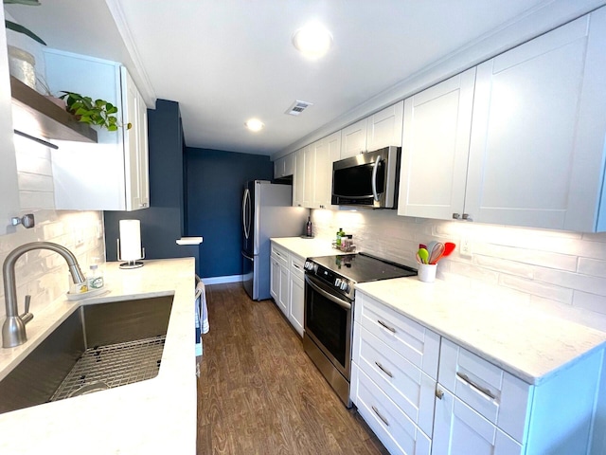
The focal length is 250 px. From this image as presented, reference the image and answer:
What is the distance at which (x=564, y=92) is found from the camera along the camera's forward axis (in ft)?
3.40

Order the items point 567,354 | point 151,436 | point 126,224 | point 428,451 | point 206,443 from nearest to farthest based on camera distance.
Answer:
point 151,436 < point 567,354 < point 428,451 < point 206,443 < point 126,224

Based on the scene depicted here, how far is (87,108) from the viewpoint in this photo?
1129 millimetres

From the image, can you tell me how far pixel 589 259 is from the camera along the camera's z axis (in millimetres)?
1153

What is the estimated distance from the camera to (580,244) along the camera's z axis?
1178 mm

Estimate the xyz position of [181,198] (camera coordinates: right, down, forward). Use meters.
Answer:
(-1.12, -0.27, 2.28)

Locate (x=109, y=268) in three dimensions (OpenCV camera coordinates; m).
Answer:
(-1.51, 0.32, 1.92)

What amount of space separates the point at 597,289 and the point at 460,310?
1.84 feet

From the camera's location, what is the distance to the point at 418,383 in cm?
126

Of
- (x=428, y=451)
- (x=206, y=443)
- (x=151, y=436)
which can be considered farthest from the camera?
(x=206, y=443)

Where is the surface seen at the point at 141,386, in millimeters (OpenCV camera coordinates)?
(-481, 473, 736)

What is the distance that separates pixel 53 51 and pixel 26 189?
75cm

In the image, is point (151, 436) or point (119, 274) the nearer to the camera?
point (151, 436)

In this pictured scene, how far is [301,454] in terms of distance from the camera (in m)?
1.49

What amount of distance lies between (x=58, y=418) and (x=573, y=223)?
6.01 feet

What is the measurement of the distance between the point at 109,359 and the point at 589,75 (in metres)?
2.47

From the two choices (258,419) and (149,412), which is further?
(258,419)

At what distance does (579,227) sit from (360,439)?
5.45ft

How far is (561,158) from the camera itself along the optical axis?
1043 mm

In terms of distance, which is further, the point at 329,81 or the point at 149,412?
the point at 329,81

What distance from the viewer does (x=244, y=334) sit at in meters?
2.80

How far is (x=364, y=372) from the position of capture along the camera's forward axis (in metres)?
1.65

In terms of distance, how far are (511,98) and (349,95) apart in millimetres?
1070
